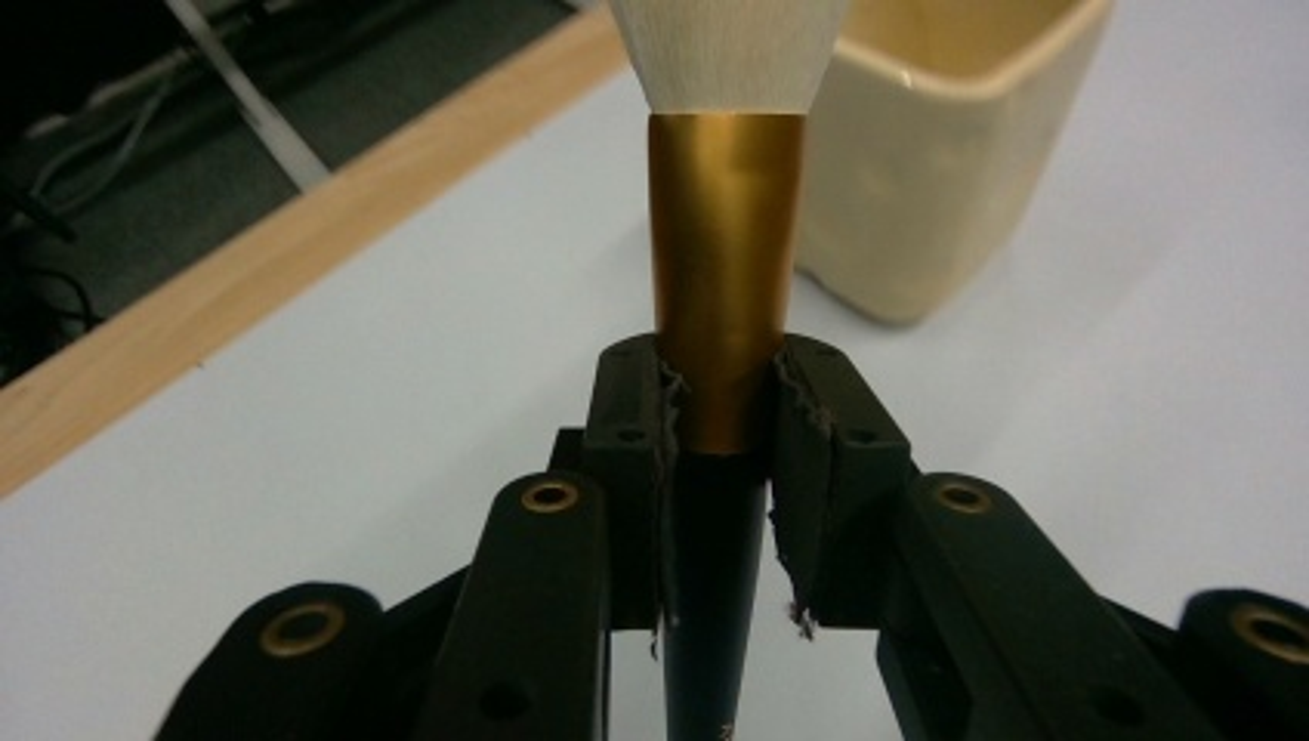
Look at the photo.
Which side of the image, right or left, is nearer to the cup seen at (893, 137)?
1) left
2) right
2
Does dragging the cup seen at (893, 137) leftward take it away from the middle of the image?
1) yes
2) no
2
